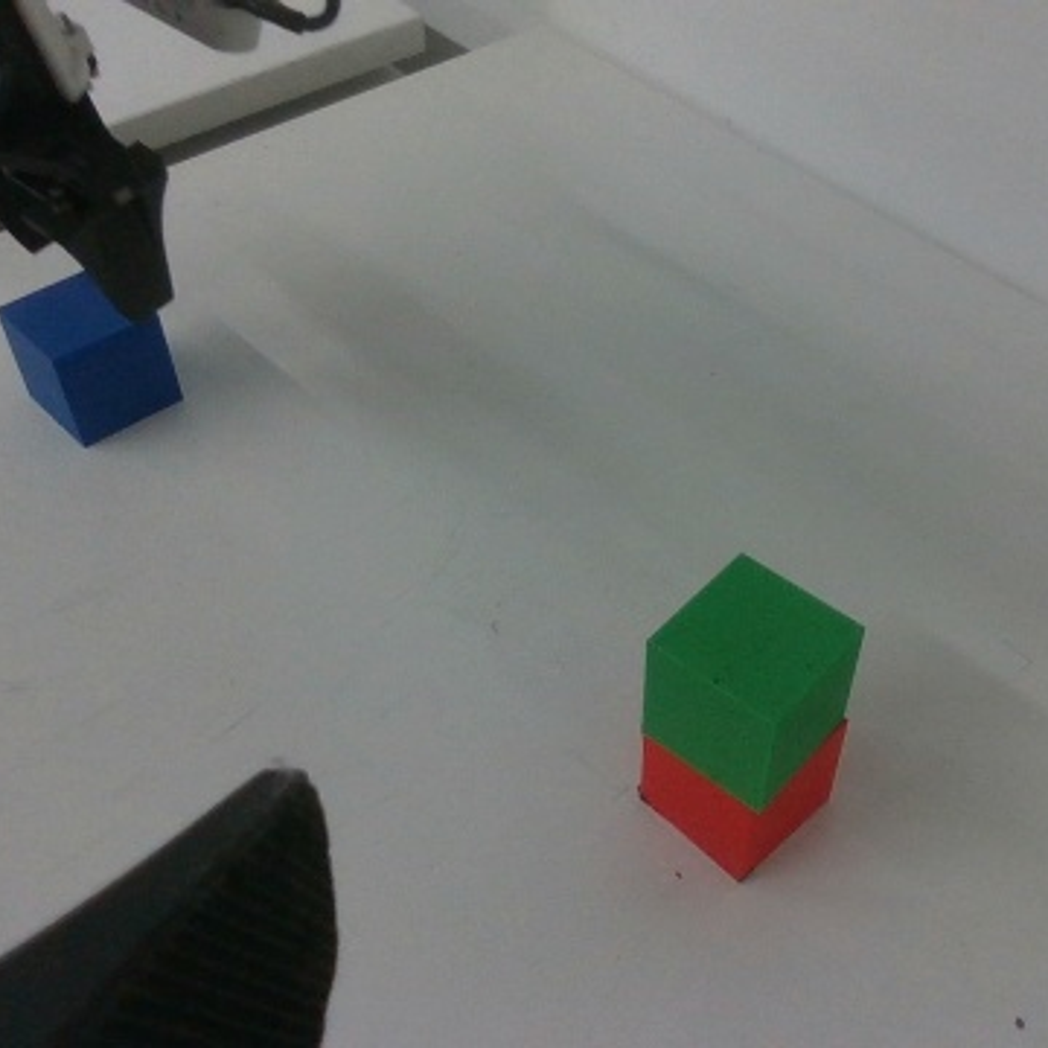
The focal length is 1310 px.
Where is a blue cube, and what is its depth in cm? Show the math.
Position in the image: (88, 356)
Opposite edges: (58, 284), (129, 425)
Apparent span = sqrt((129 - 58)^2 + (425 - 284)^2) = 158 px
True span: about 7.0 cm
Distance from the camera = focal length * true span / apparent span = 1310 * 7.0 / 158 = 58.0 cm
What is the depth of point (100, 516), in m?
0.57
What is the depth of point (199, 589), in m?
0.55
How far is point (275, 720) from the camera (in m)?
0.50
